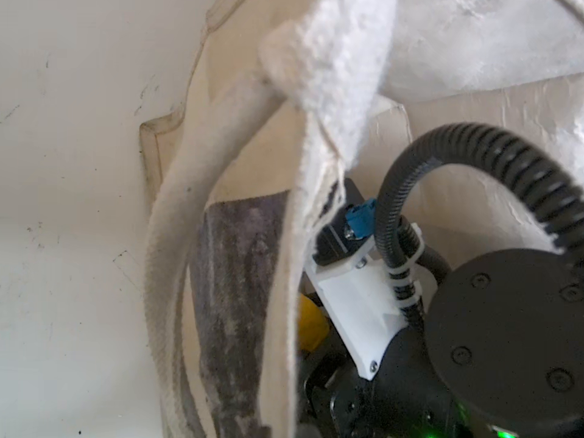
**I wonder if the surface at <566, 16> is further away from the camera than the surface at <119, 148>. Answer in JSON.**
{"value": false}

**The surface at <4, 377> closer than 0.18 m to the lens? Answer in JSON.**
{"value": false}

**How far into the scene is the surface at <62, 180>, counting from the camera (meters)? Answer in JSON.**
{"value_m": 0.302}

